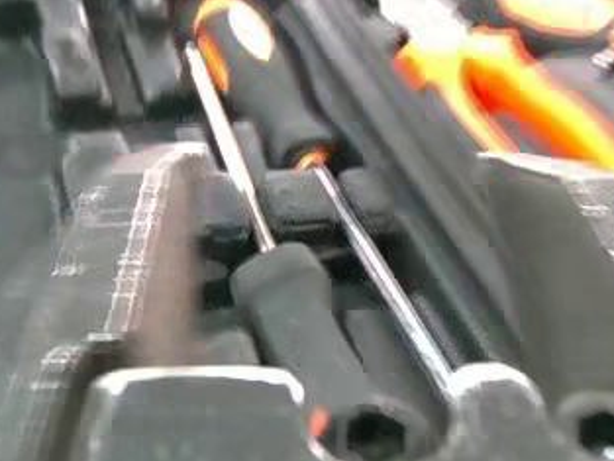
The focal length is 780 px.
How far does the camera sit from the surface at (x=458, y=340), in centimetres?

18.4 centimetres

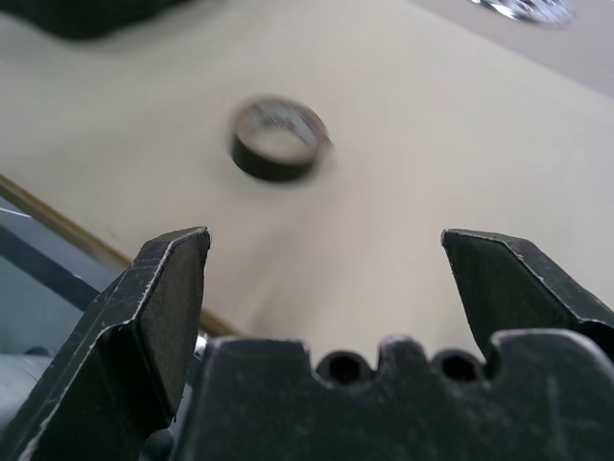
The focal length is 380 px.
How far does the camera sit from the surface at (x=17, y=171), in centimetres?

15.6 centimetres

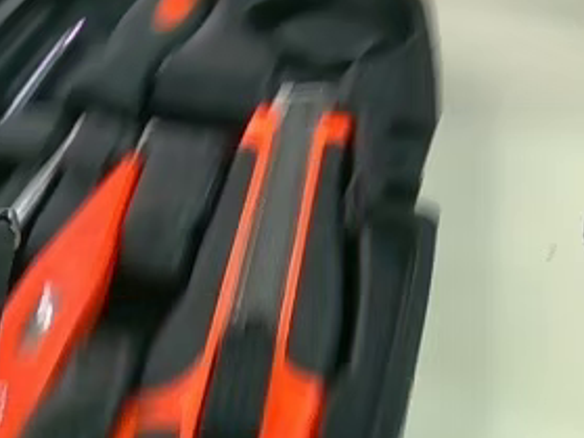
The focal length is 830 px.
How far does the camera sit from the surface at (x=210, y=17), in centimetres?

28.5 centimetres

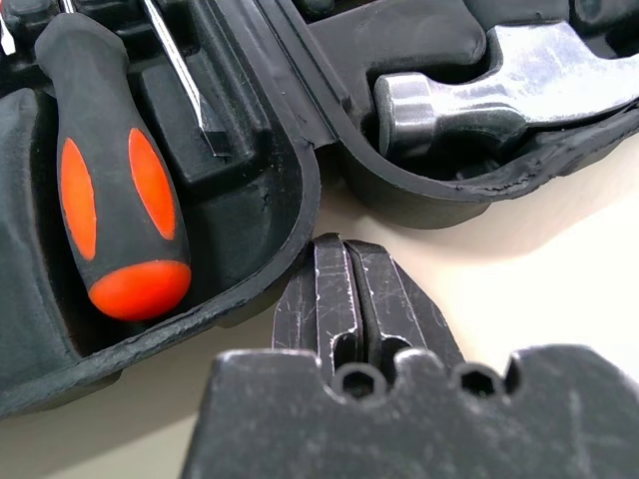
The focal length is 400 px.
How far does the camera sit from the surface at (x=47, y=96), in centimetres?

11.2 centimetres

